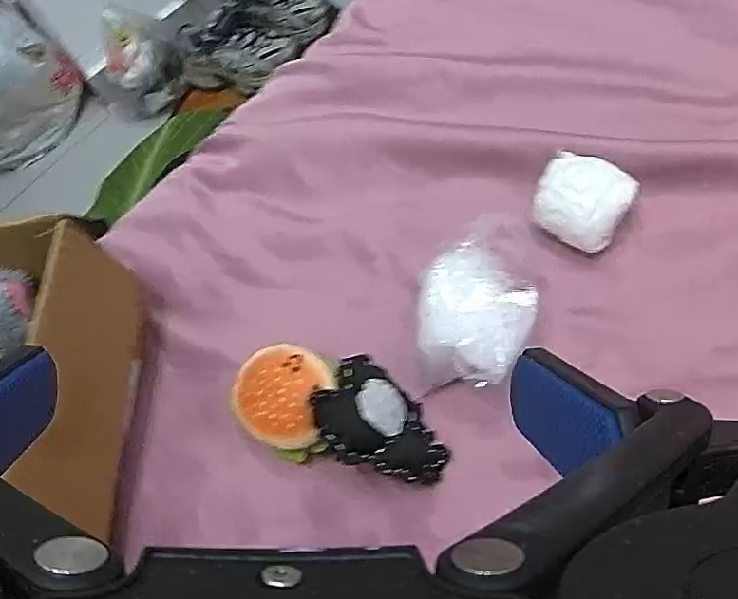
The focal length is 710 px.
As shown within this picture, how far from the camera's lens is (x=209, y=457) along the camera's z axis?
340 mm

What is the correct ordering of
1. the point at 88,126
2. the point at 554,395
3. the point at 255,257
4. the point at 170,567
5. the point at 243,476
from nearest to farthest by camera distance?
1. the point at 170,567
2. the point at 554,395
3. the point at 243,476
4. the point at 255,257
5. the point at 88,126

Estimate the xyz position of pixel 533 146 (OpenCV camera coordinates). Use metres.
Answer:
(0.086, -0.076, 0.353)

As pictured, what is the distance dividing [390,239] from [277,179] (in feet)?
0.286

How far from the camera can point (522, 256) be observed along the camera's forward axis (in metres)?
0.335

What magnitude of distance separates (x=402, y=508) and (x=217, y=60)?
39.01 inches

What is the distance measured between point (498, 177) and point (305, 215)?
109 mm

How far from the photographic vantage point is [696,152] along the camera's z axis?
0.316 m

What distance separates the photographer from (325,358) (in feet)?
1.101

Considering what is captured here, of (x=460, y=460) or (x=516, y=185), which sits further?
(x=516, y=185)

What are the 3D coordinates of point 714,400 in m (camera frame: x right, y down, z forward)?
(0.143, 0.046, 0.268)

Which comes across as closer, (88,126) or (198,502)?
(198,502)

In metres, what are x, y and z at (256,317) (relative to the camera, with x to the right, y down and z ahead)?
(-0.059, 0.010, 0.373)

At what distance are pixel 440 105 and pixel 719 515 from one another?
1.173ft

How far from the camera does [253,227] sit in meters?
0.401

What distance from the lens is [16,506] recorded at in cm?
6.4

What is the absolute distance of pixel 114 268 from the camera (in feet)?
1.170

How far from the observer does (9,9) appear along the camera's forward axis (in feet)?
3.870

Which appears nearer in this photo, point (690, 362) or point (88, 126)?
point (690, 362)

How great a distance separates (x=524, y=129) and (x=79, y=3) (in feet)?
3.593

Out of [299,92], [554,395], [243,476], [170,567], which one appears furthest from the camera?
[299,92]

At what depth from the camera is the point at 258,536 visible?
31.0cm

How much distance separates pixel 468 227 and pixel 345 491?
142mm
